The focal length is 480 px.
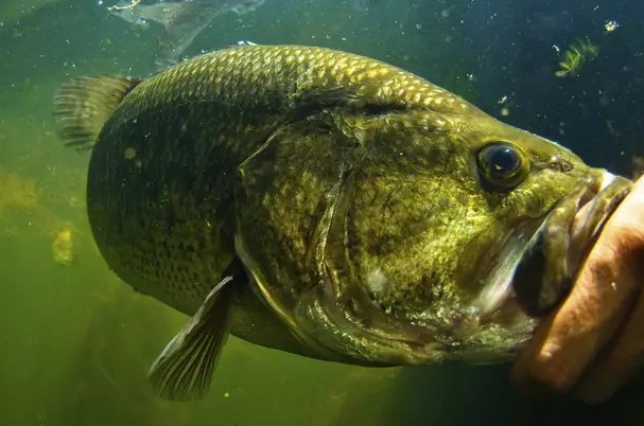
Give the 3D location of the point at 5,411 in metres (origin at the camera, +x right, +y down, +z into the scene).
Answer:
(-5.29, 3.32, 8.20)

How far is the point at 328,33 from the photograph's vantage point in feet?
33.4

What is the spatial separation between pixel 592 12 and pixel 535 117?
4.61 ft

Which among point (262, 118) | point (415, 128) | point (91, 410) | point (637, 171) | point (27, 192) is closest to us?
point (415, 128)

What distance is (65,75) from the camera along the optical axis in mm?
12878

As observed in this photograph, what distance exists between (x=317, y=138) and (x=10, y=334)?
35.5 ft

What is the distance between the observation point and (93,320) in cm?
777

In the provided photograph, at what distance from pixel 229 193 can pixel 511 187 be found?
0.92 metres

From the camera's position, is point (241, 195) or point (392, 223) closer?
point (392, 223)

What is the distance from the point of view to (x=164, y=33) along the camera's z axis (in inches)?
421

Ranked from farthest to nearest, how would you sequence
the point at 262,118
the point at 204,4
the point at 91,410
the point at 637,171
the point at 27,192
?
the point at 27,192 → the point at 204,4 → the point at 91,410 → the point at 637,171 → the point at 262,118

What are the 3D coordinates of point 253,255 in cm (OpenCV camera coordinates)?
(-22, 14, 154)

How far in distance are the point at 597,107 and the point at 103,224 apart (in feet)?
13.2

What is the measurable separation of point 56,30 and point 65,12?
838mm

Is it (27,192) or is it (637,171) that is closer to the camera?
(637,171)

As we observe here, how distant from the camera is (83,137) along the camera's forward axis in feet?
9.59

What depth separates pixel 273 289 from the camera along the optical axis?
150 cm

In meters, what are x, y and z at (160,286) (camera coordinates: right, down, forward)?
(-0.69, 0.32, 2.09)

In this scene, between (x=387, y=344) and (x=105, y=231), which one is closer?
(x=387, y=344)

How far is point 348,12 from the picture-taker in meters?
9.17

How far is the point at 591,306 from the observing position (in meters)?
1.21

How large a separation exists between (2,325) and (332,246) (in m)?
11.3

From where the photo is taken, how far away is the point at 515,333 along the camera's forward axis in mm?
1243
